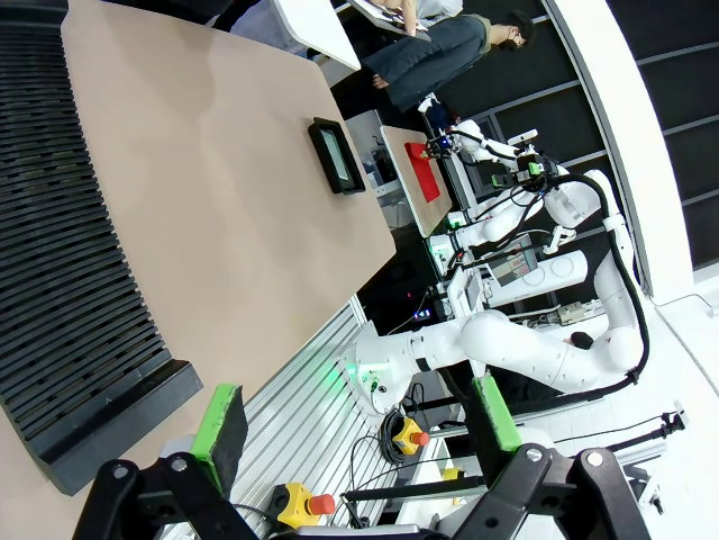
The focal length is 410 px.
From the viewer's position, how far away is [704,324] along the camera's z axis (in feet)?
9.843

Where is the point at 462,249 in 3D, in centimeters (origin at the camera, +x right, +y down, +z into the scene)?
(53.9, -14.0, 207.2)

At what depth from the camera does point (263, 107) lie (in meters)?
0.722

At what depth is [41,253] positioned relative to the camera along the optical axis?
0.886ft

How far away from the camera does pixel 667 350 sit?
3.064 metres

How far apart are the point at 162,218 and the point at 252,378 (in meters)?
0.228

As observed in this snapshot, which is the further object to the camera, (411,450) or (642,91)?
(642,91)

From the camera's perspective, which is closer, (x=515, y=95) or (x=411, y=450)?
(x=411, y=450)

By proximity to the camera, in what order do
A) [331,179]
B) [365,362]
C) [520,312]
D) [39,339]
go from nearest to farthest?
[39,339]
[331,179]
[365,362]
[520,312]

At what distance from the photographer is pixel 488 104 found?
427.9 centimetres

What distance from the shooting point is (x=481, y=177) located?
15.282 feet

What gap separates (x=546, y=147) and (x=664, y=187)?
153.0 centimetres

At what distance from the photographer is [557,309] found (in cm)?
463.8

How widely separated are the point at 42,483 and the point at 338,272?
642mm

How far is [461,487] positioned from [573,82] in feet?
15.451

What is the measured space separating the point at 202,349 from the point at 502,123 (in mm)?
4673

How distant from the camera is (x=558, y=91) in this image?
3961 mm

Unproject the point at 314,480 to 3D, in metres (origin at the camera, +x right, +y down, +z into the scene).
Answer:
(-0.092, 0.421, 0.762)

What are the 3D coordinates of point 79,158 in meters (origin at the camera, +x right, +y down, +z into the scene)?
(-0.278, -0.117, 0.325)

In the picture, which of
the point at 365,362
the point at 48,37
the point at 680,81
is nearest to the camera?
the point at 48,37

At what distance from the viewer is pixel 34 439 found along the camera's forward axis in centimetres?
21.9

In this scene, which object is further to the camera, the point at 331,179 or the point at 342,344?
the point at 342,344

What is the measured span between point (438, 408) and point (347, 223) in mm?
2402
